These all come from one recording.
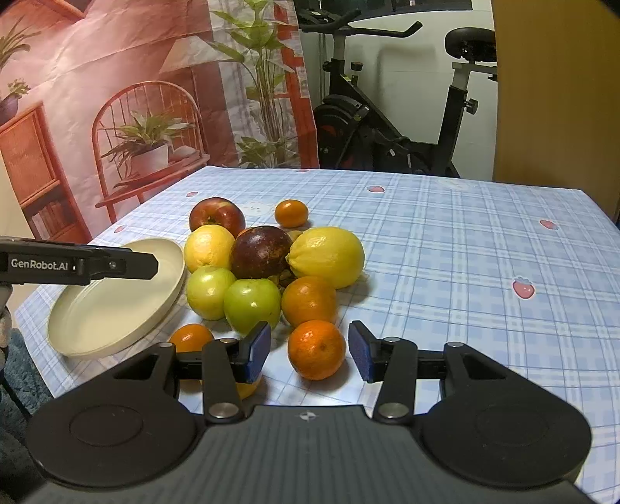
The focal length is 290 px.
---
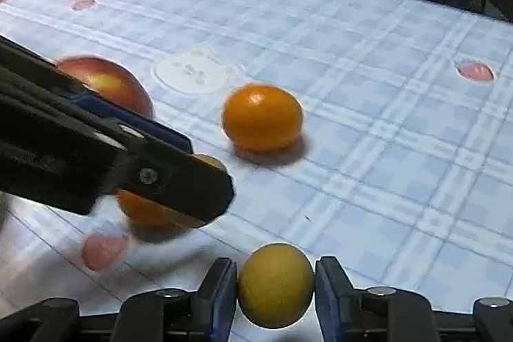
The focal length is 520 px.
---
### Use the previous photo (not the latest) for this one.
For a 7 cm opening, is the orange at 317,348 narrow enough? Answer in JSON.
{"estimate": true}

